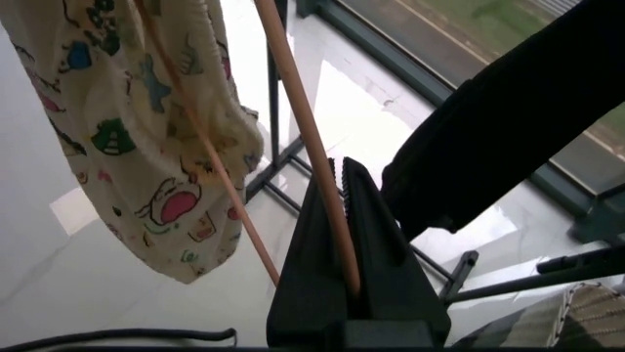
Would you say pixel [559, 221] sits under 2 m away from the camera?
a. No b. Yes
b
Range to pixel [565, 337]?
a. 0.22 m b. 0.50 m c. 0.75 m d. 0.33 m
c
Let me know the depth of pixel [20, 75].
a. 1.18 m b. 0.67 m c. 2.08 m d. 3.68 m
a
What distance is pixel [25, 108] from the camera at?
a. 0.59 m b. 1.13 m
b
Range to pixel [445, 57]?
a. 1.24 m b. 0.87 m c. 0.61 m
a
From where this photo was taken, how far away is pixel [123, 297]?
a. 0.90 m b. 0.58 m c. 1.39 m
a
I'd like the distance from the camera to pixel [319, 91].
a. 0.76 m b. 1.34 m c. 0.25 m d. 0.43 m
b
